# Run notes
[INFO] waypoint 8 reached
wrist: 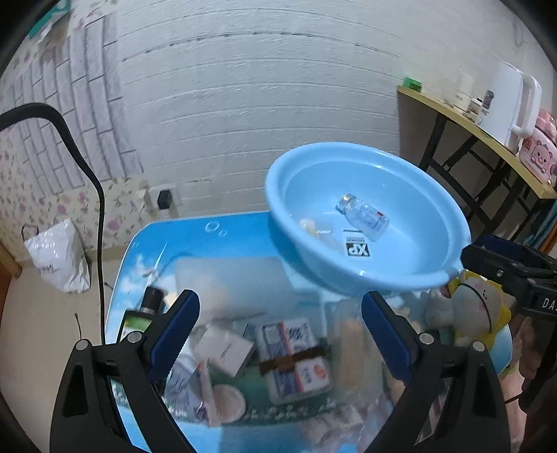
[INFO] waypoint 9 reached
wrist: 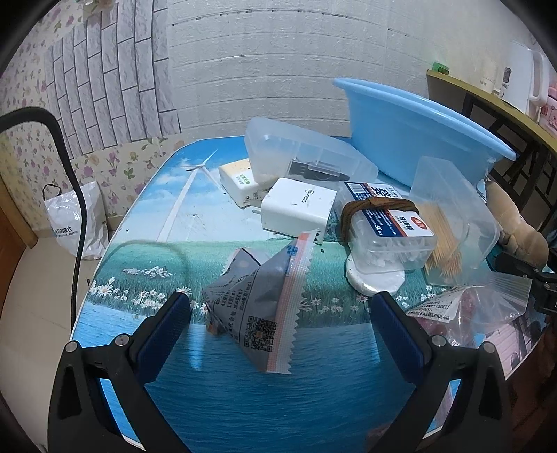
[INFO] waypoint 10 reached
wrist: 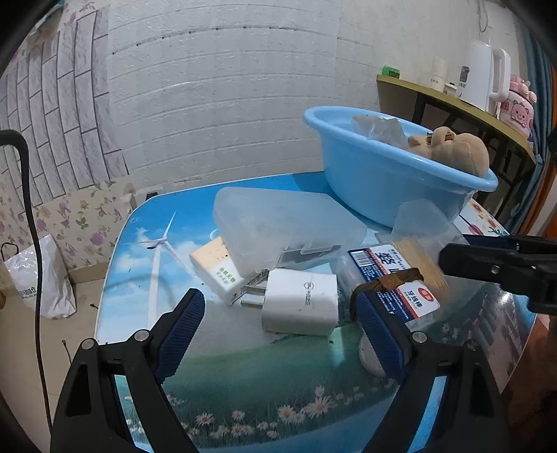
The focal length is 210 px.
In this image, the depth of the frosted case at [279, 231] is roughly 12.3 centimeters.
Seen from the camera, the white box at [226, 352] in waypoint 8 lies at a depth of 16.1 centimeters.
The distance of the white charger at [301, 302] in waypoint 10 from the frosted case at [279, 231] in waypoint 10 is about 4.3 centimeters.
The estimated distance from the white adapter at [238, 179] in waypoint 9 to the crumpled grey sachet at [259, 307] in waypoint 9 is 11.1 centimeters.
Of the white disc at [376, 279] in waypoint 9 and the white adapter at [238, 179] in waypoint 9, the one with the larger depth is the white adapter.
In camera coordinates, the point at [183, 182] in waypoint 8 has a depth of 68.1 centimeters.
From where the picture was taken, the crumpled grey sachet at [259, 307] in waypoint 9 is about 8.2 centimeters away.
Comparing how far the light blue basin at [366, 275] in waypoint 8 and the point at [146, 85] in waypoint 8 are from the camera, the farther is the point at [146, 85] in waypoint 8.
